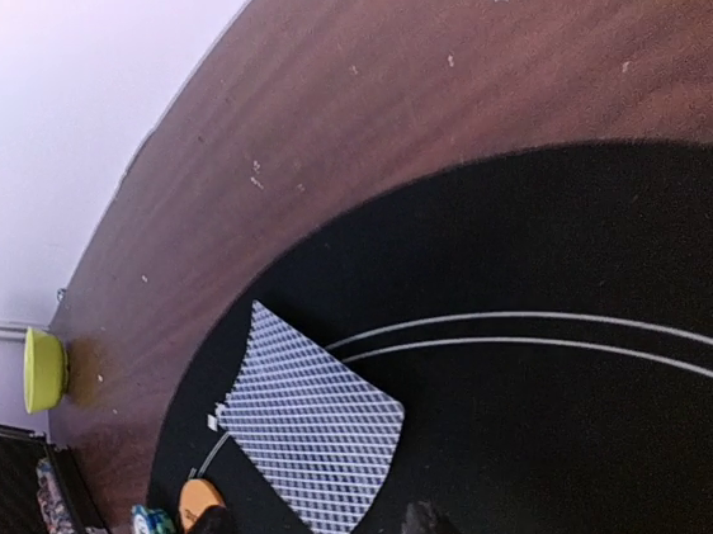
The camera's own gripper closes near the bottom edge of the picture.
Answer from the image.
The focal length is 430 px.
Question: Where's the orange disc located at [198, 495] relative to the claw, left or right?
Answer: For the orange disc located at [198, 495], it's left.

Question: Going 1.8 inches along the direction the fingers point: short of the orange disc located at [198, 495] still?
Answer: yes

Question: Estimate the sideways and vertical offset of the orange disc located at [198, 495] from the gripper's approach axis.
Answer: Go 2.4 inches to the left and 3.6 inches down.

